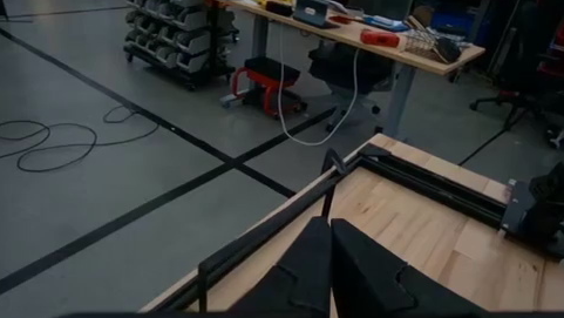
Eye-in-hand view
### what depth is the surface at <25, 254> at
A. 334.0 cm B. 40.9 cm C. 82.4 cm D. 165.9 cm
D. 165.9 cm

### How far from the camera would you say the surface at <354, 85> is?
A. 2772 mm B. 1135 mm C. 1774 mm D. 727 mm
A. 2772 mm

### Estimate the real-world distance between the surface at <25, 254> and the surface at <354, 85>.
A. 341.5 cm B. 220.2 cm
B. 220.2 cm

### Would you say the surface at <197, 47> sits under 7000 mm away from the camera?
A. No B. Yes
B. Yes

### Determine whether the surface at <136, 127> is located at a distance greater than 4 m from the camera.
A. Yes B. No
B. No

